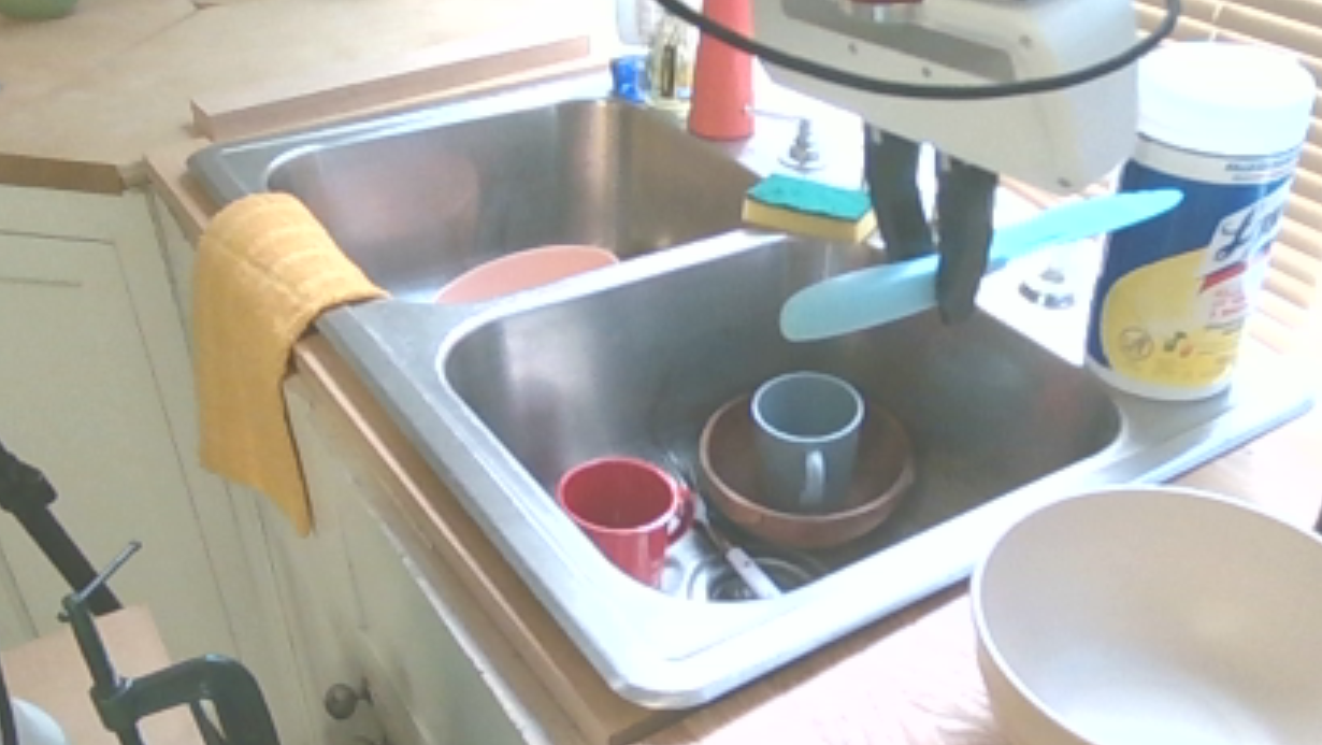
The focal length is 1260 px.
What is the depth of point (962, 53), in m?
0.482
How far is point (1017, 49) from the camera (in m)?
0.456
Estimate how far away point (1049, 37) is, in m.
0.429
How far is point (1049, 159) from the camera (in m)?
0.466
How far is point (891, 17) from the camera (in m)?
0.506
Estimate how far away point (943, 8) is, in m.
0.471
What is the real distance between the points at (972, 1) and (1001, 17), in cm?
1.3
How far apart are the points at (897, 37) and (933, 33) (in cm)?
1.9
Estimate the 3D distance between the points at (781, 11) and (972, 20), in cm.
12.4
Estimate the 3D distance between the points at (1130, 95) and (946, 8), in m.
0.074
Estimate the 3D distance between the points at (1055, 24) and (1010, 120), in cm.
5.0
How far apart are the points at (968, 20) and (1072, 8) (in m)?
0.048
